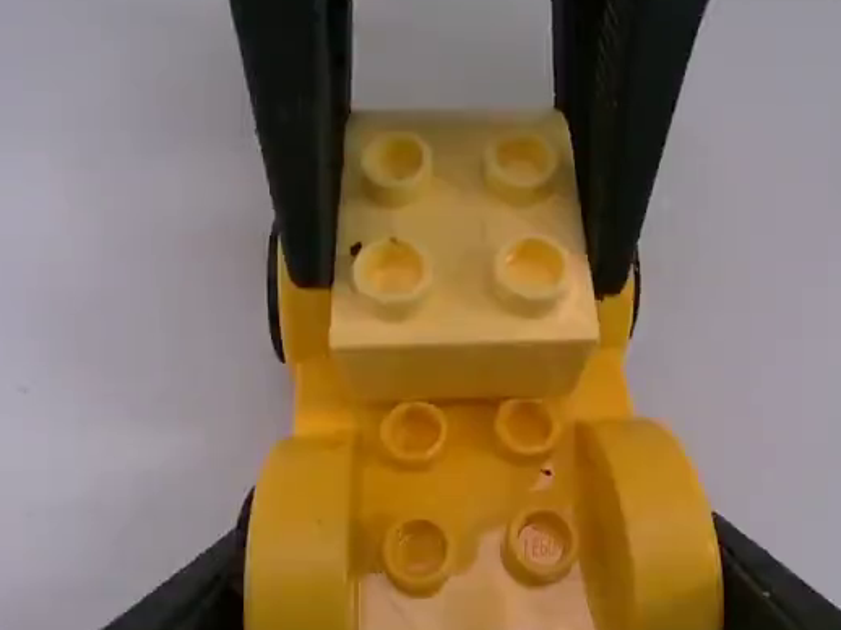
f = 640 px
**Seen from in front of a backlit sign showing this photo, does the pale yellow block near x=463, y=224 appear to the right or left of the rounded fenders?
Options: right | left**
left

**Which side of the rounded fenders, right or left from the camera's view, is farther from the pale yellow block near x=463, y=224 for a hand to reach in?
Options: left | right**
right

